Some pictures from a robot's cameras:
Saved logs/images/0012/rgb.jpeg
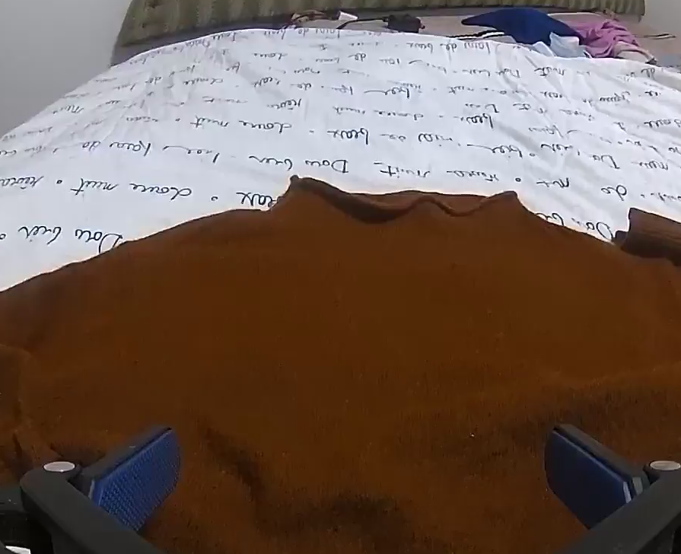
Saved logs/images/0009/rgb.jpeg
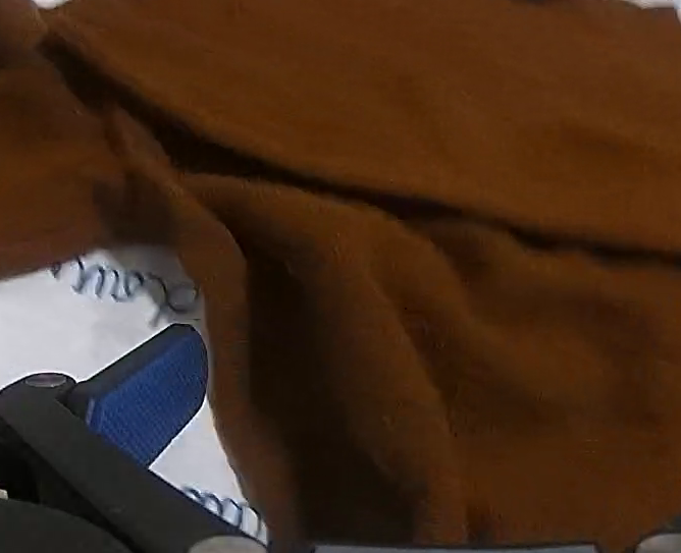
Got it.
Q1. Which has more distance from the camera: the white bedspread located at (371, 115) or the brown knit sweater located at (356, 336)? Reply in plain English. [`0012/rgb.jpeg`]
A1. I'd go with the white bedspread.

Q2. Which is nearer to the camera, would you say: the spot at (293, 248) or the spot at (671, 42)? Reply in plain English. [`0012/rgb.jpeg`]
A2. The spot at (293, 248) is closer.

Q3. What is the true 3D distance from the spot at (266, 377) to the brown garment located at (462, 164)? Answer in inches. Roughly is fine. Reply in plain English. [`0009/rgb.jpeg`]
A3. Best guess: 5 in.

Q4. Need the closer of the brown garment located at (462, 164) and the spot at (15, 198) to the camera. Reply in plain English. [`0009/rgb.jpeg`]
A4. The spot at (15, 198) is closer to the camera.

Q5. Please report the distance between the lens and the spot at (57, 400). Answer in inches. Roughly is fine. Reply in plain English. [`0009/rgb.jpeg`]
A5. 4 in.

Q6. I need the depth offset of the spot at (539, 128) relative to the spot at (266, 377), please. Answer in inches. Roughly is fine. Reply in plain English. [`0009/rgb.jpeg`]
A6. The spot at (539, 128) sits 4 in further back.

